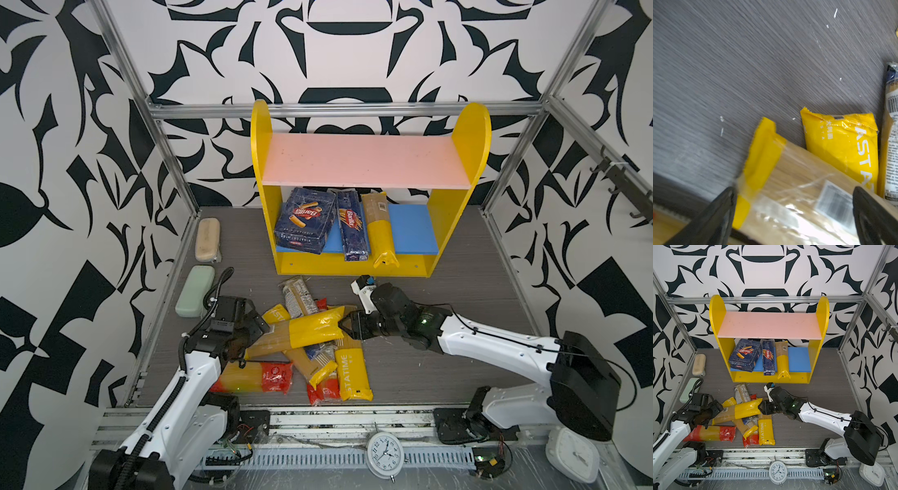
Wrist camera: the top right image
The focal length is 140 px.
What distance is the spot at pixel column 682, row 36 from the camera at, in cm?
Its depth is about 11.5 cm.
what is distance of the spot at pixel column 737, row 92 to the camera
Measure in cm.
The camera is 12.9 cm from the spot at pixel column 737, row 92.
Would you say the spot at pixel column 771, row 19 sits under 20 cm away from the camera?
Yes
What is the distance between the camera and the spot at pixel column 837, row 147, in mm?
Around 134 mm.
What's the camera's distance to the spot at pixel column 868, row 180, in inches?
The camera is 5.5 in from the spot at pixel column 868, row 180.
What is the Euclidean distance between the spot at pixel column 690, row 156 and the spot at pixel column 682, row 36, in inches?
Close to 3.6 in.
